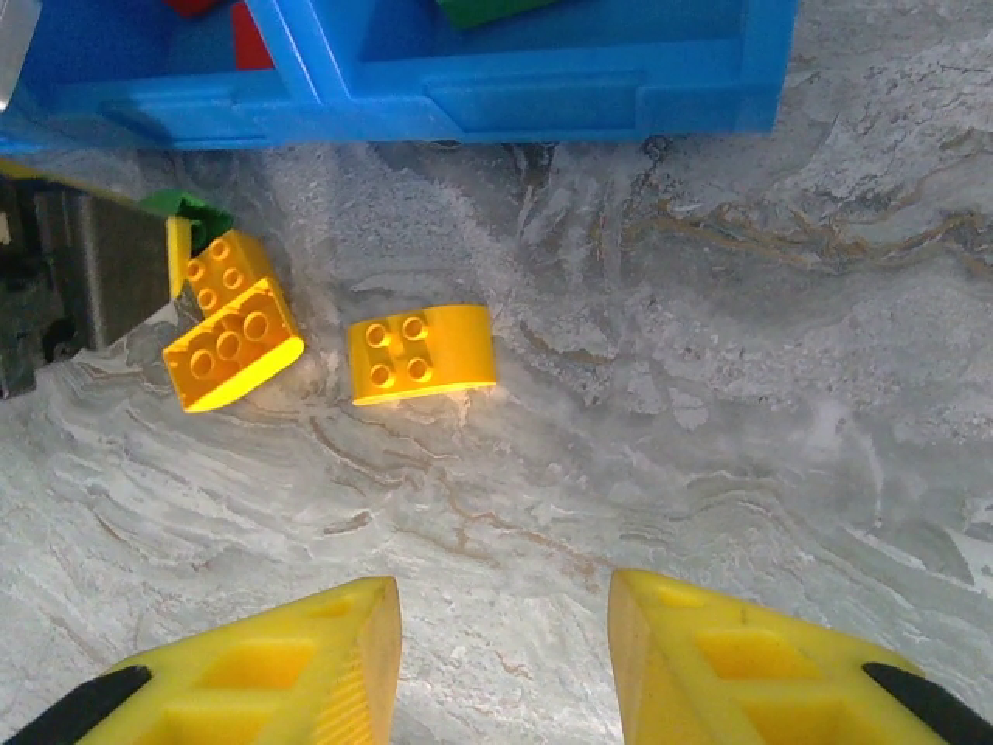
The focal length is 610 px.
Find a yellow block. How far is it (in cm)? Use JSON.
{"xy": [432, 349], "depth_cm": 23.4}
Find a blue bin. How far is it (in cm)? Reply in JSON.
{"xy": [543, 62], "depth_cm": 19.1}
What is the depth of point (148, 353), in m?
0.303
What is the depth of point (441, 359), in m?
0.233
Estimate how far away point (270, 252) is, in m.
0.286
